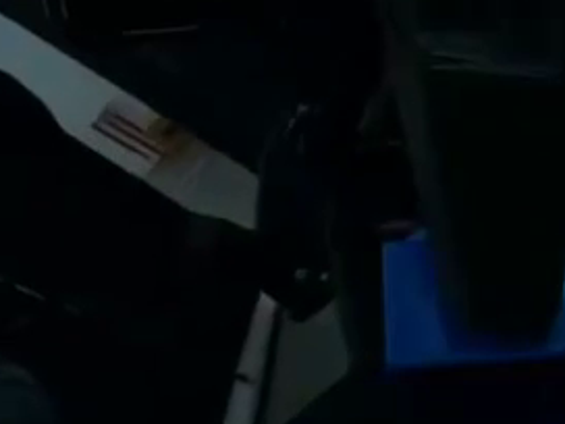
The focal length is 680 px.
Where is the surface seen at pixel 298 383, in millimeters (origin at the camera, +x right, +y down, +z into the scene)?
(64, 655, 2590)

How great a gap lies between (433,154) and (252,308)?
10.398 ft

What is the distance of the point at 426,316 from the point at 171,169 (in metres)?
4.455

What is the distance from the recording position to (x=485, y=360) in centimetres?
8.4

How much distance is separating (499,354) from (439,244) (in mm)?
17

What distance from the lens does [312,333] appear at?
2.703m

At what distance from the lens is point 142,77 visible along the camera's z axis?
146.62 inches

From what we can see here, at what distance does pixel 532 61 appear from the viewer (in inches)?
2.45

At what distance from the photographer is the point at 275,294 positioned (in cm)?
80.9

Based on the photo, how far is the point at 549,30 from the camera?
2.37 inches

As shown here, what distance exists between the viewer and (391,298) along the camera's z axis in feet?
0.295

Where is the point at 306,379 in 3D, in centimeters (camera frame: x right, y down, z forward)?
(9.4, 62.9, 254.4)

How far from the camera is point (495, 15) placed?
0.204 feet

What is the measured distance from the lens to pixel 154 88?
3740 millimetres

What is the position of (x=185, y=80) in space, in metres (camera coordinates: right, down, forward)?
(-0.468, -0.672, 3.738)
